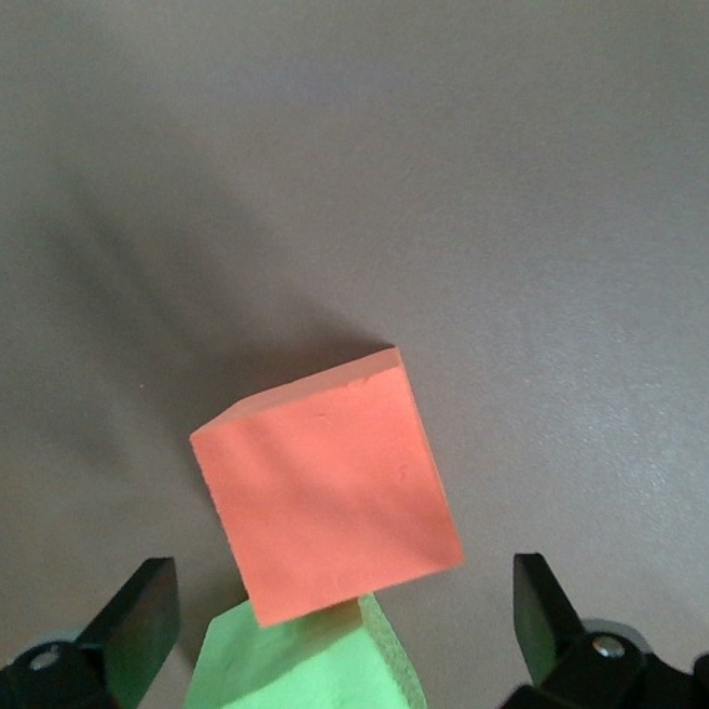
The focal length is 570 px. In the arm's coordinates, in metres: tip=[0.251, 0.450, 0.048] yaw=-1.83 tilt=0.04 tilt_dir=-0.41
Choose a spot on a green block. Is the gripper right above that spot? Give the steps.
Green block: at (307, 659)
Where the gripper would land: (346, 564)
Error right in the picture ≈ -0.012 m
Error up in the picture ≈ -0.026 m
Picture right, in the arm's axes = (cos(yaw), sin(yaw)) = (cos(-1.83), sin(-1.83)) = (-0.256, -0.967)
Picture up, in the arm's axes = (-sin(yaw), cos(yaw)) = (0.967, -0.256)
Move = error right × picture right + error up × picture up = -0.012 × (-0.256, -0.967) + (-0.026) × (0.967, -0.256) = (-0.022, 0.018) m
Target = tip + move = (0.251, 0.450) + (-0.022, 0.018) = (0.229, 0.468) m
Distance to move = √((-0.022)² + 0.018²) = 0.028 m
Lined up (within 0.02 m)? 0.028 ≥ 0.02, so no
